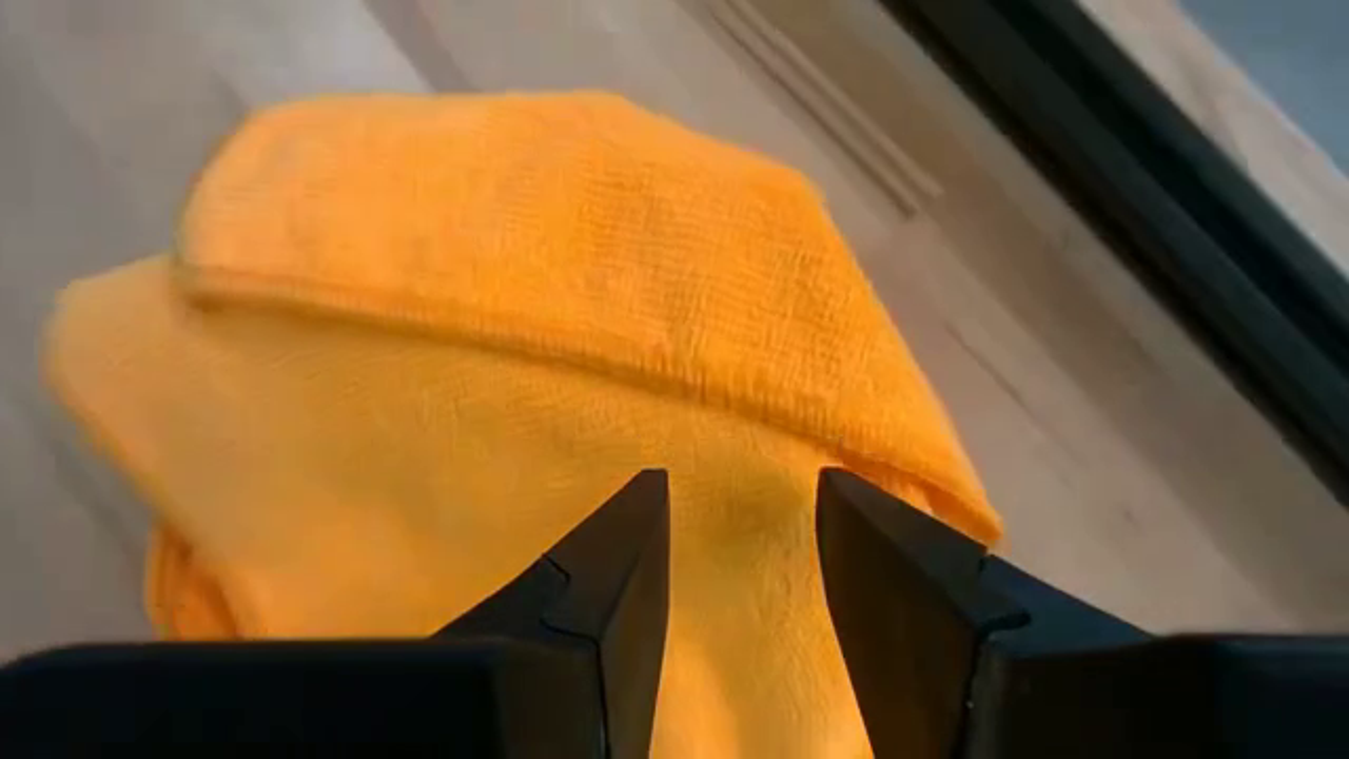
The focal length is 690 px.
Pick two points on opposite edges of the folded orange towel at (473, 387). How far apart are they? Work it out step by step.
Physical size ≈ 20.0 cm
Opposite edges: (68, 287), (997, 517)
Size in pixels = √((997 − 68)² + (517 − 287)²) = 957 px
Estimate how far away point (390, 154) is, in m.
0.131
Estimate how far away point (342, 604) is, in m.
0.156
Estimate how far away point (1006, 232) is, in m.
0.161
